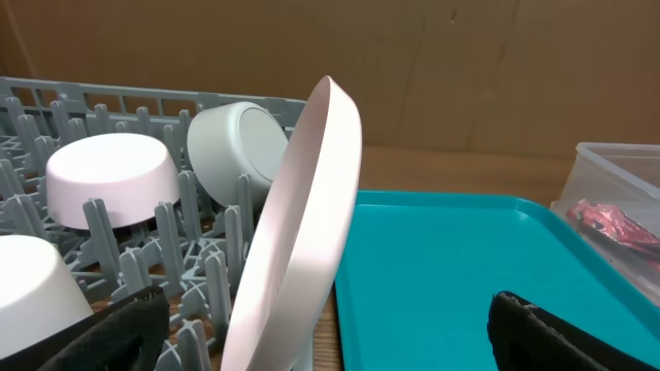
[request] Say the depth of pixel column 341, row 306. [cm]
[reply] 28.4
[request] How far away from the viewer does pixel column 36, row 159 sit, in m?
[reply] 0.406
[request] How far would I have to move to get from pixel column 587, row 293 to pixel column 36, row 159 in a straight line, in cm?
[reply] 64.3
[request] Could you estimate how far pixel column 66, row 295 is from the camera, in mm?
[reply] 172
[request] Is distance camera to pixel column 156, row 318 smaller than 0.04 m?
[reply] nope
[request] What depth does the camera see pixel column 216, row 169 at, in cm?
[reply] 31.0
